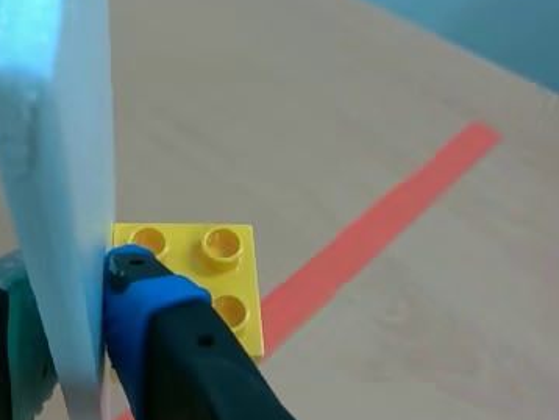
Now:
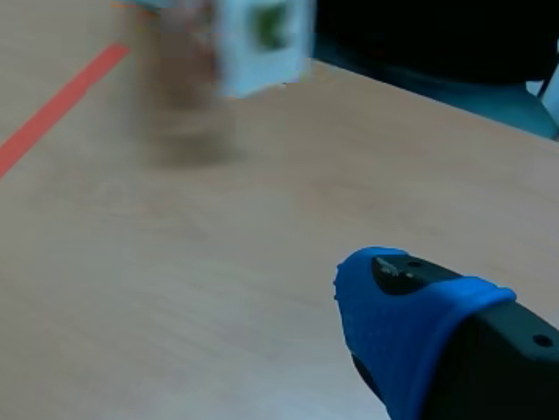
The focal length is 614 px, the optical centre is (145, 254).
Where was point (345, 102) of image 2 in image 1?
out of view
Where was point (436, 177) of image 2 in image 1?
out of view
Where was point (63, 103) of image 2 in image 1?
[410, 202]
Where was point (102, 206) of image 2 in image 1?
[490, 409]
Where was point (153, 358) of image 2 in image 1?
out of view
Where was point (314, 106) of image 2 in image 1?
out of view
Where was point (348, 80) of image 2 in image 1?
out of view
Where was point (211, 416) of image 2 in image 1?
out of view
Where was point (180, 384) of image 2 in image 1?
out of view
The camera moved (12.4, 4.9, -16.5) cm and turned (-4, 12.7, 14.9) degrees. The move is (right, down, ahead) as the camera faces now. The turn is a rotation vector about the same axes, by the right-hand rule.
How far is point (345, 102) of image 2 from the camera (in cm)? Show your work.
Same point in image 1: out of view, so can't triangulate
Estimated depth: about 55.7 cm
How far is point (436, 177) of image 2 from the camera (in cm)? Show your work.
Same point in image 1: out of view, so can't triangulate
Estimated depth: about 50.2 cm
